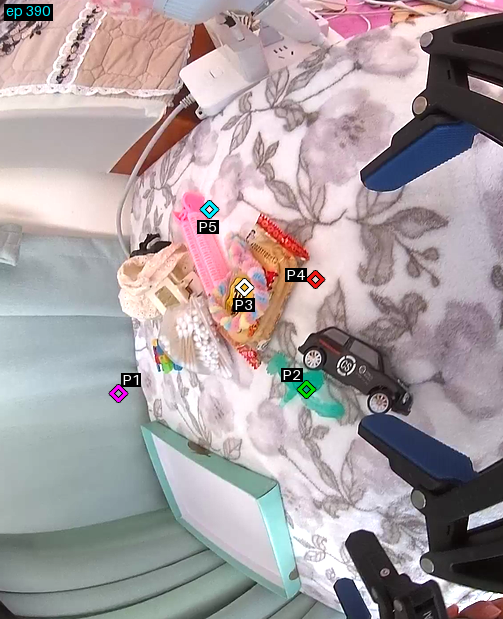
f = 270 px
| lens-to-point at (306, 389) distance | 0.170 metres. |
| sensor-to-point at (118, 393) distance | 0.416 metres. |
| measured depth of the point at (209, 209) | 0.257 metres. |
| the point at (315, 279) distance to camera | 0.179 metres. |
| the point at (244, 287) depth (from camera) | 0.192 metres. |
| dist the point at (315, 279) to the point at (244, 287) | 0.050 metres. |
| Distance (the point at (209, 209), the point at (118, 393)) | 0.346 metres. |
